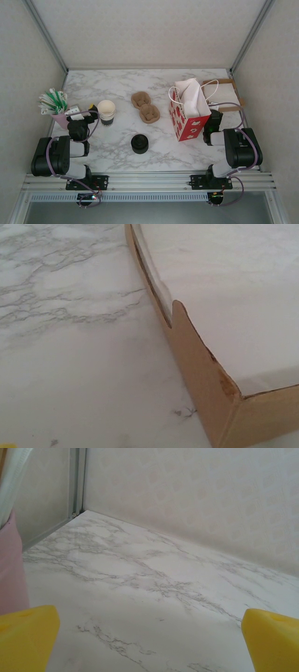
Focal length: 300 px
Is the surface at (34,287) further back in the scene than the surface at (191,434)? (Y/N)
Y
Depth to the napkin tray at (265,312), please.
0.179 m
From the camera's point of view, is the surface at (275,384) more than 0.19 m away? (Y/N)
N
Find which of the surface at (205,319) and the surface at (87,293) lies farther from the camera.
the surface at (87,293)
